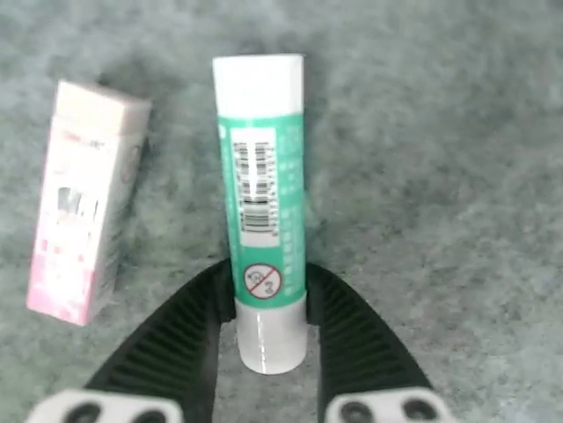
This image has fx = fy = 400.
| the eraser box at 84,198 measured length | 60 mm |
